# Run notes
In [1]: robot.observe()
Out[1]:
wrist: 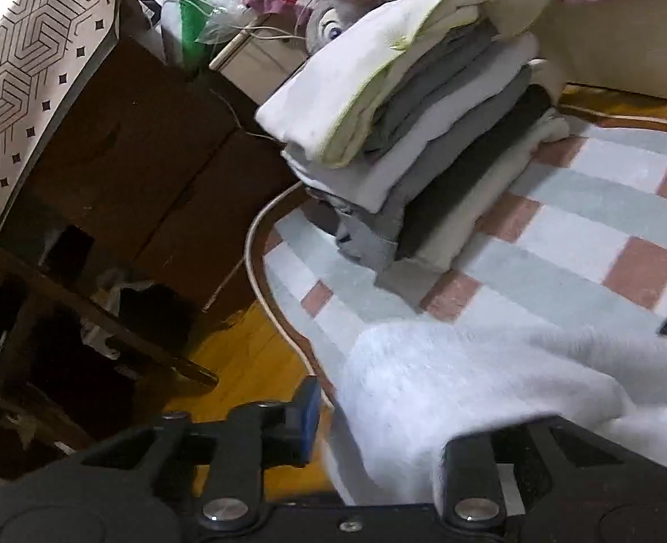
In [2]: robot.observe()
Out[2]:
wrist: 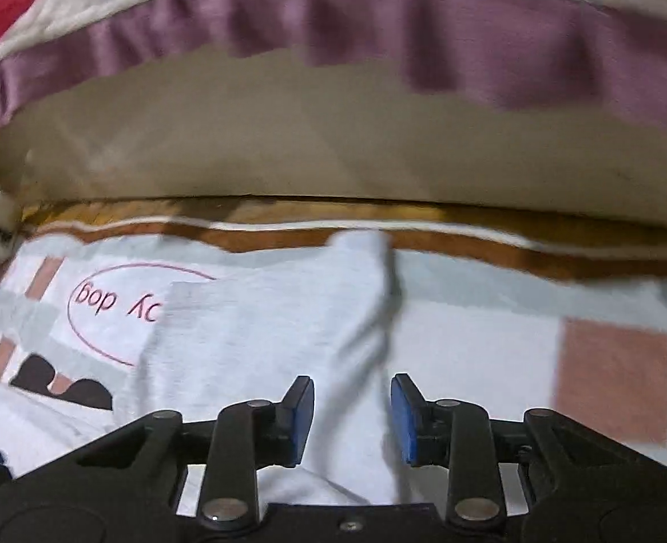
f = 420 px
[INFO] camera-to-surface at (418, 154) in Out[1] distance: 0.464 m
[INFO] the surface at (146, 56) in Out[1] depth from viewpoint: 0.631 m
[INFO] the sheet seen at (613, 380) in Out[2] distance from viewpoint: 0.179 m
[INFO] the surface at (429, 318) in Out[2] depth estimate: 0.243 m
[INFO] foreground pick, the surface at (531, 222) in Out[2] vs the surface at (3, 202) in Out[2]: the surface at (531, 222) in Out[2]
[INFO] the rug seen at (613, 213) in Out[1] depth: 0.406 m
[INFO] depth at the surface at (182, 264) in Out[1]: 0.821 m
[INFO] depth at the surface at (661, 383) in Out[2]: 0.165 m
